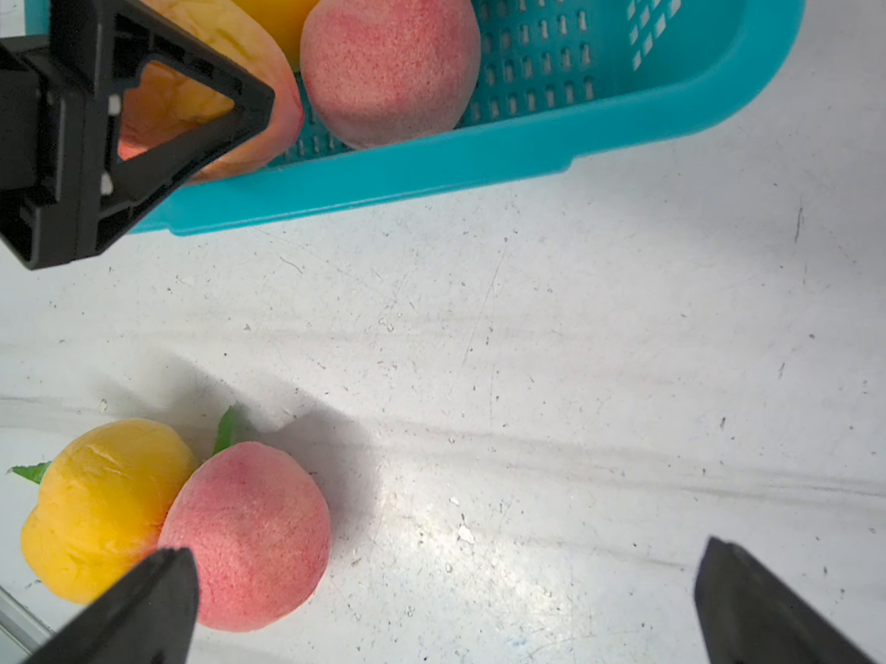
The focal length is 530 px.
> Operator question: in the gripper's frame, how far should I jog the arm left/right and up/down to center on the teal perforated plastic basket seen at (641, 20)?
Shift 8.1 centimeters right and 8.0 centimeters up.
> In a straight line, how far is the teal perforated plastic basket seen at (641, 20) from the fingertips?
About 21.5 centimeters from the teal perforated plastic basket.
